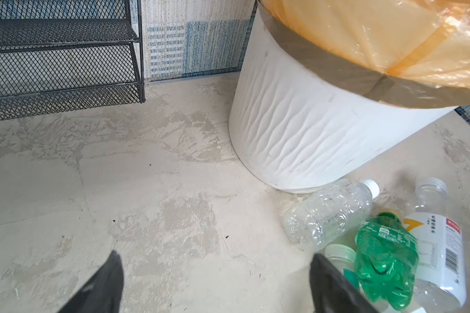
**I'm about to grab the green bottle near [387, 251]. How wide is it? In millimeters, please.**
74 mm.

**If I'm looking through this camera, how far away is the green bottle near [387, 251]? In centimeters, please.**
30.0 cm.

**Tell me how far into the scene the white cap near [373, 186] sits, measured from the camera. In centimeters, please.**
38.2 cm.

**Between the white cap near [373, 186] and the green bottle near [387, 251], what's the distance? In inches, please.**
4.1 in.

